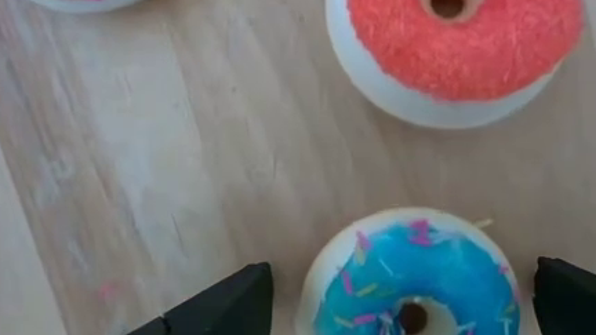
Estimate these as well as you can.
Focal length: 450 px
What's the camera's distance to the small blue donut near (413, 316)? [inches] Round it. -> 4 inches
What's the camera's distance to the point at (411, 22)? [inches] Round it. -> 3 inches
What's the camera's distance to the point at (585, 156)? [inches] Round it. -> 4 inches
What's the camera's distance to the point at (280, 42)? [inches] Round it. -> 4 inches
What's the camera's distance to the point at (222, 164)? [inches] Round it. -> 4 inches
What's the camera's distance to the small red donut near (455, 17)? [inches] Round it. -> 3 inches
